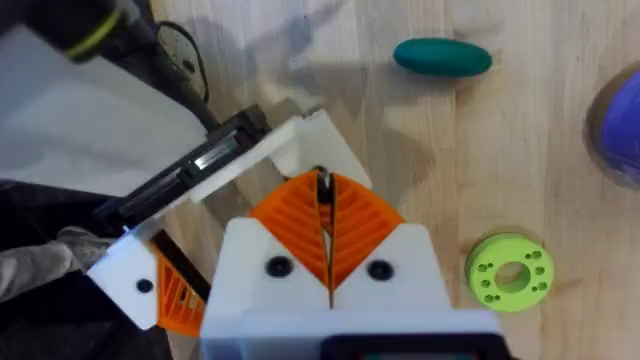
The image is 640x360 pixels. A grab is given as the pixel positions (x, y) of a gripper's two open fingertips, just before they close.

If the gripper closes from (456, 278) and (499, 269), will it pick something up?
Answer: Yes

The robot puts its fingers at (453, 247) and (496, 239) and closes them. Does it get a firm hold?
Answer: No

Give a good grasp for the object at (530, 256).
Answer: [[453, 279], [506, 270]]

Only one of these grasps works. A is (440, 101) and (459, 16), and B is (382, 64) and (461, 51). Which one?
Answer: A

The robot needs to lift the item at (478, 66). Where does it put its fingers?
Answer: [[435, 87], [445, 28]]

